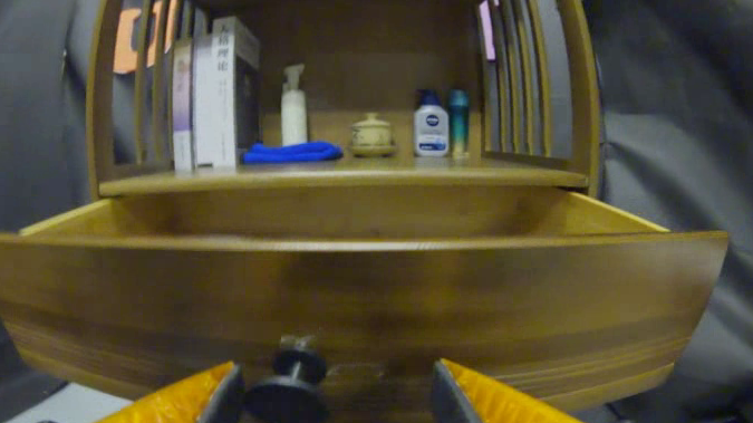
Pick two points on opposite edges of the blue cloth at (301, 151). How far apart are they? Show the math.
Physical span ≈ 14.4 cm
Endpoints: (246, 153), (341, 151)
Apparent span = √((341 - 246)² + (153 - 151)²) = 95 px
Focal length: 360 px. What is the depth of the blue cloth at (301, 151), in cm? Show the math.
Distance from the camera = focal length · physical span / apparent span = 360 · 14.4 / 95 = 54.6 cm
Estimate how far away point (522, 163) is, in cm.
46.8
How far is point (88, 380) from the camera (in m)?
0.193
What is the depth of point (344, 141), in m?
0.664
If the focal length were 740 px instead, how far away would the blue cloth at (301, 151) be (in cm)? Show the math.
Distance from the camera = focal length · physical span / apparent span = 740 · 14.4 / 95 = 112.2 cm
